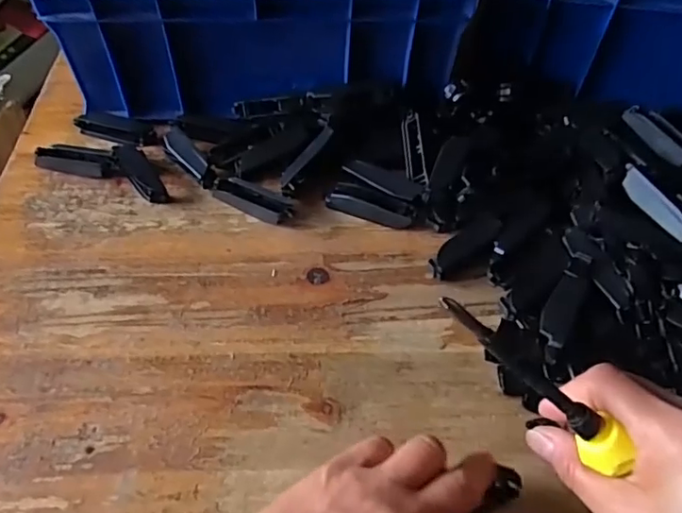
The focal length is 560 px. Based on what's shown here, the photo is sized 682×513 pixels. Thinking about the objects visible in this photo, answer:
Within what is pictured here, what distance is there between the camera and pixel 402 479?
25.1 cm

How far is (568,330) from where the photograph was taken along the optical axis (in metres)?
0.361

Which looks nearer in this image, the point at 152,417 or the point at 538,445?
the point at 538,445

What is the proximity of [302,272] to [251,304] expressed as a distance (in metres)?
0.044

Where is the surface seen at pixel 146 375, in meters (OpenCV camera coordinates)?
(-0.122, 0.074, 0.349)

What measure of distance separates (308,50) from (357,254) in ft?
0.592

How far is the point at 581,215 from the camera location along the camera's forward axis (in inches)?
16.52

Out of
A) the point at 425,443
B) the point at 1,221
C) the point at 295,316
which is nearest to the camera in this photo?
the point at 425,443

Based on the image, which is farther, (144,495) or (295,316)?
(295,316)

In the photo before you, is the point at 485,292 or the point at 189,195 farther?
the point at 189,195

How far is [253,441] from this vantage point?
0.329 meters

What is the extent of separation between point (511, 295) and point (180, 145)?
0.287 metres

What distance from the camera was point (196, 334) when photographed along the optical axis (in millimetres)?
368

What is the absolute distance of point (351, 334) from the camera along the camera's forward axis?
0.374 m

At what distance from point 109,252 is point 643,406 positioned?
13.59 inches

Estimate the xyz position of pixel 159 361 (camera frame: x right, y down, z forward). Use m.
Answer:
(-0.116, 0.066, 0.355)

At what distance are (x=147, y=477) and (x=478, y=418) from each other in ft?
0.637

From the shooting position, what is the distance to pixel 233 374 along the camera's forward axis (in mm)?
353

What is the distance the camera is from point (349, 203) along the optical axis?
427 mm

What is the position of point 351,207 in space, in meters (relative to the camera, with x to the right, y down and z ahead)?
(0.007, -0.038, 0.427)

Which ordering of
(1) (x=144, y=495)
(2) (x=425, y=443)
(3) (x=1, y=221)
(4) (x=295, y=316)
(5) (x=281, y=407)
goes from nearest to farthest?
(2) (x=425, y=443) → (1) (x=144, y=495) → (5) (x=281, y=407) → (4) (x=295, y=316) → (3) (x=1, y=221)

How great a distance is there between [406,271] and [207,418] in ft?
0.555

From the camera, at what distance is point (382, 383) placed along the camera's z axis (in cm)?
35.6
